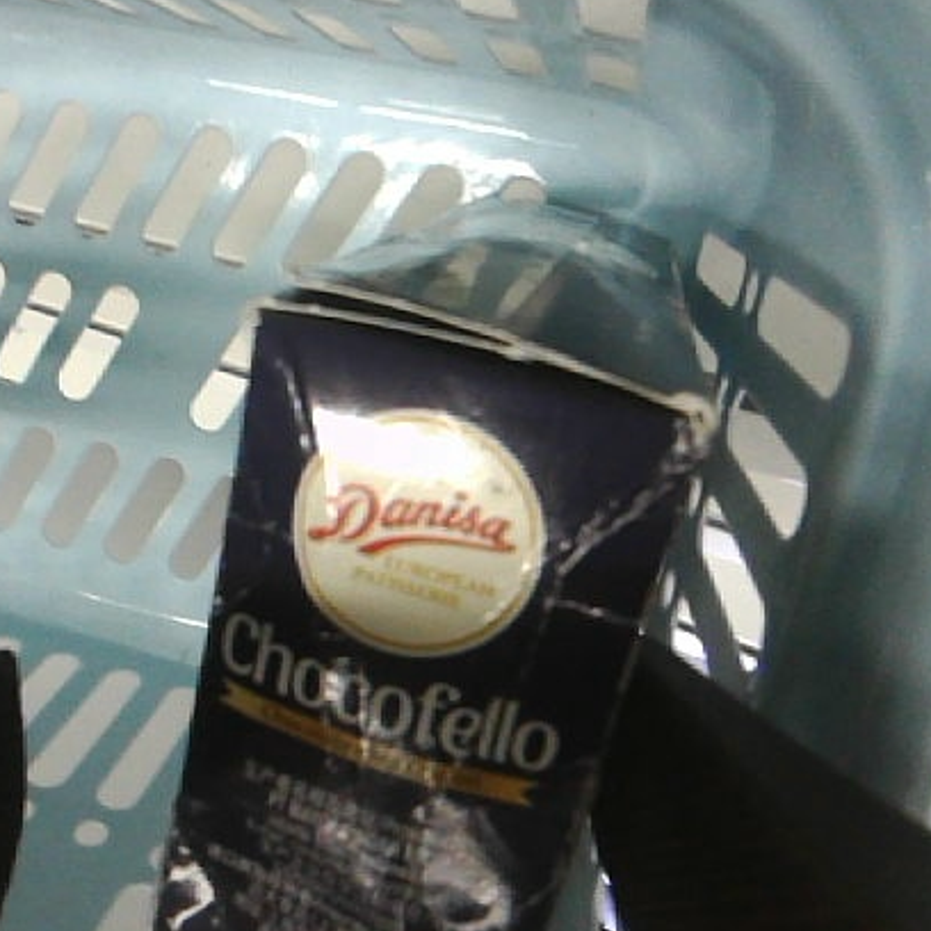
How far is the cookie box at (414, 735) laterally from where the fingertips are? Answer in a sentence.

The sideways correction needed to align the end effector with the cookie box at (414, 735) is 10 mm right.

